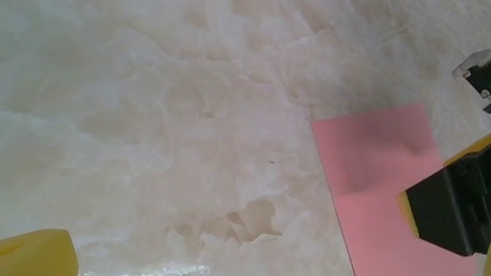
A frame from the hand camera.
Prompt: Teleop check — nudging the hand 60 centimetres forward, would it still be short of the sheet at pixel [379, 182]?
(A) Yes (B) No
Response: B

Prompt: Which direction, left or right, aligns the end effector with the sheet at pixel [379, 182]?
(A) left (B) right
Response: B

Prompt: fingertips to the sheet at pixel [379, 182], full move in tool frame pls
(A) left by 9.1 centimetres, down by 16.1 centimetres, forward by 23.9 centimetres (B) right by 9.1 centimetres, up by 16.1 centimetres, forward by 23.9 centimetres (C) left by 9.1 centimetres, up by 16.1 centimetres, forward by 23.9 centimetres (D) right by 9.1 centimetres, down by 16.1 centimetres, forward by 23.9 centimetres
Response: D

